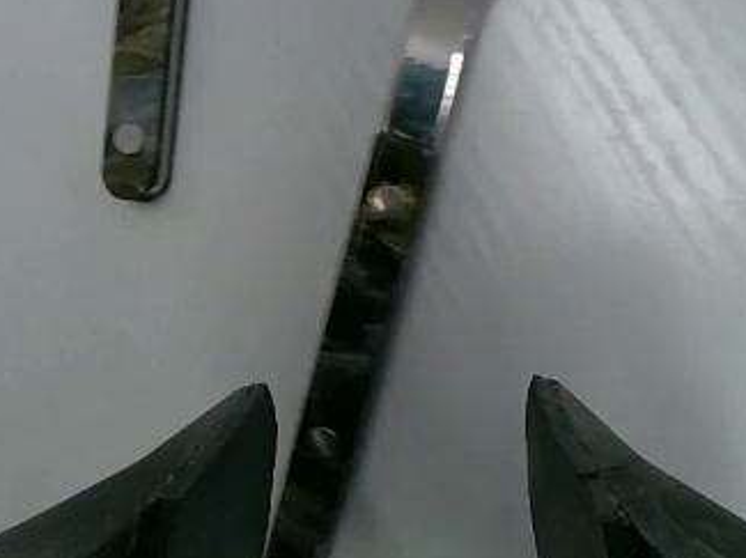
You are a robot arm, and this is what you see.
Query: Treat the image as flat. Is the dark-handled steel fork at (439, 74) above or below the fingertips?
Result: above
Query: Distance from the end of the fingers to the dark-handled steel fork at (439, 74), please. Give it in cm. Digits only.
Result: 6.0
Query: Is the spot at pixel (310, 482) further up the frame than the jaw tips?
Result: no
